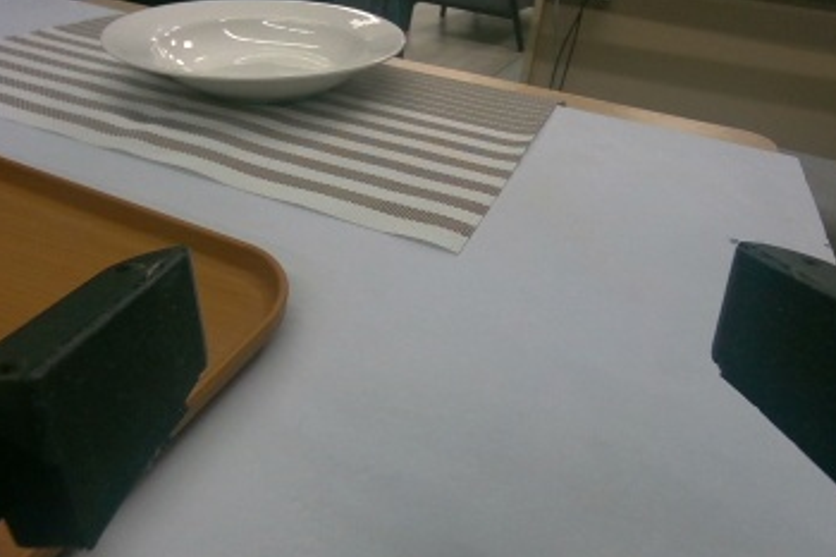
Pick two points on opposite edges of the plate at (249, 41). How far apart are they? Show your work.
True span ≈ 19.1 cm
Edge pixels: (106, 49), (400, 49)
Span in the image = 400 - 106 = 294 px
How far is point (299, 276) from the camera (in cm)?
21.6
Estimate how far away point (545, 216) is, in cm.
26.8
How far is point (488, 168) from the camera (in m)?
0.30
